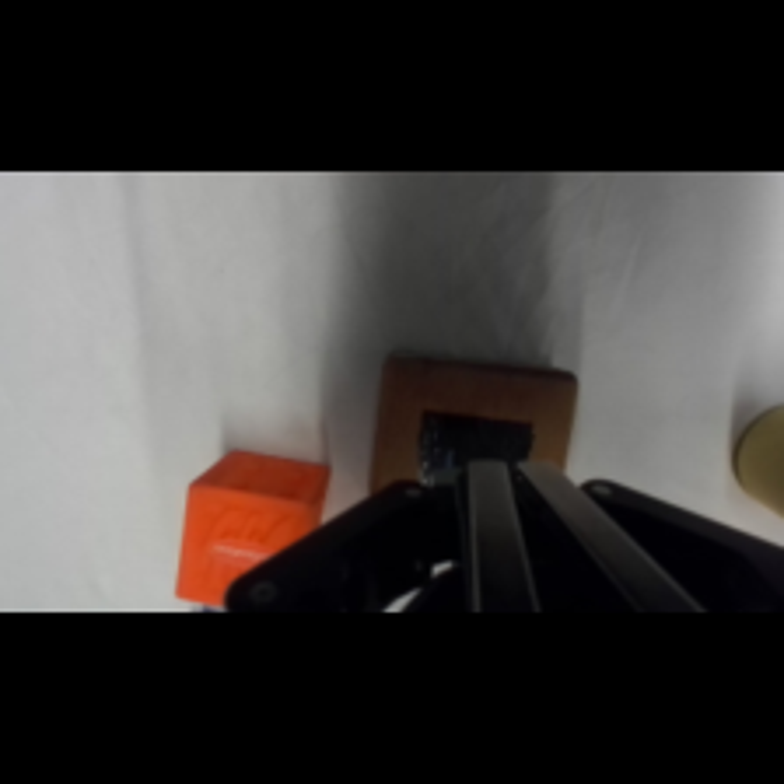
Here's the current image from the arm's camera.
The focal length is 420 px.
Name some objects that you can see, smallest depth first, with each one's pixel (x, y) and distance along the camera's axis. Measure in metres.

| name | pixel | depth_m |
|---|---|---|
| orange cube | [246, 509] | 0.187 |
| brown wooden square block | [411, 386] | 0.193 |

